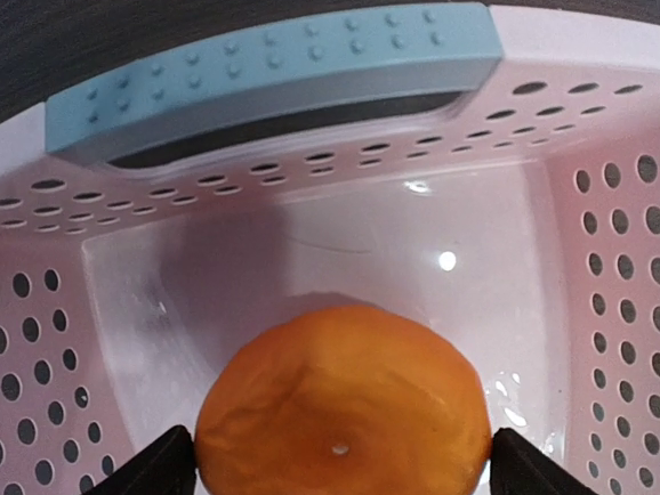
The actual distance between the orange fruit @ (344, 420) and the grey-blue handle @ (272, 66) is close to seven centimetres.
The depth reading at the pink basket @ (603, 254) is eleven centimetres.
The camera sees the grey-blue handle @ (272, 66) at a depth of five centimetres.
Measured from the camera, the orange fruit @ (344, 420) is eight centimetres away.
